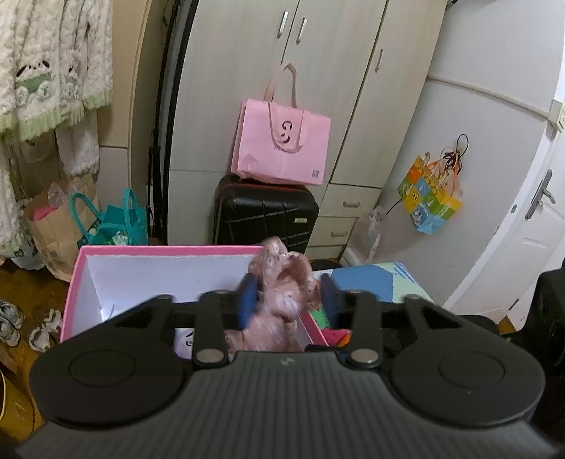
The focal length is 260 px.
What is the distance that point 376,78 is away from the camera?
0.943 metres

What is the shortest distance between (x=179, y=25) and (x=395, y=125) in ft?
3.442

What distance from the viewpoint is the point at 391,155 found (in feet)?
3.986

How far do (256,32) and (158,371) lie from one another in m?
0.937

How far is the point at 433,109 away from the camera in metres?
1.018

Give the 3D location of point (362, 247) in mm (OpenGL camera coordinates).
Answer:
(415, -159, -1365)

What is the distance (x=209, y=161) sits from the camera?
94.1cm

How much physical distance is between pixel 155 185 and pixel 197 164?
11.71 inches

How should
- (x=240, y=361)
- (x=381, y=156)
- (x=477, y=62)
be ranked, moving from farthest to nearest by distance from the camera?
(x=381, y=156) > (x=477, y=62) > (x=240, y=361)

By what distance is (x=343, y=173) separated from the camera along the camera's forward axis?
1184 millimetres

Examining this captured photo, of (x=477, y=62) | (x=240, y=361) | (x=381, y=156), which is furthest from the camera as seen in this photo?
(x=381, y=156)

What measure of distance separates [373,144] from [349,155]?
5.24 inches

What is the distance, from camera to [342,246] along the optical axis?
1.491 meters

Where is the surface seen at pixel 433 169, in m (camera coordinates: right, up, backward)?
(0.589, 0.192, -0.916)

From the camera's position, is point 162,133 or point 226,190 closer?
point 226,190

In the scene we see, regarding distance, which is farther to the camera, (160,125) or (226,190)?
(160,125)

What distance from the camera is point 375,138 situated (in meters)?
1.124

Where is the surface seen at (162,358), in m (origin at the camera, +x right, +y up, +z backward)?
(-0.031, -0.036, -0.055)

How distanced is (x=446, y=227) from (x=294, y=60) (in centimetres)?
86.9

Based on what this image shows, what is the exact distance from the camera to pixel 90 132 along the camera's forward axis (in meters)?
0.754

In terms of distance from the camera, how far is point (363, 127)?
1067 millimetres

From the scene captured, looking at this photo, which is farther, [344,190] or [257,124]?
[344,190]

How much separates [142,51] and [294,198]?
80.6 centimetres
